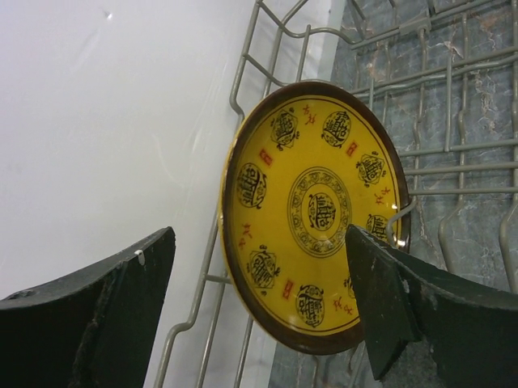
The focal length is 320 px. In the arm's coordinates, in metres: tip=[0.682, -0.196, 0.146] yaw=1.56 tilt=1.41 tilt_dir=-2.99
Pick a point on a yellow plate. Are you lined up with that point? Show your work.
Yellow plate: at (313, 169)
Going straight down, the gripper lands at: (260, 234)
Error right in the picture ≈ 0.006 m
Error up in the picture ≈ 0.049 m
Picture right, in the arm's axes = (cos(yaw), sin(yaw)) = (cos(1.56), sin(1.56)) = (0.011, 1.000)
Picture up, in the arm's axes = (-sin(yaw), cos(yaw)) = (-1.000, 0.011)
Move = error right * picture right + error up * picture up = 0.006 * (0.011, 1.000) + 0.049 * (-1.000, 0.011) = (-0.049, 0.007) m
New position = tip + move = (0.682, -0.196) + (-0.049, 0.007) = (0.633, -0.189) m
Distance to move = sqrt((-0.049)^2 + 0.007^2) = 0.049 m
Lined up (within 0.02 m)? 0.049 >= 0.02, so no
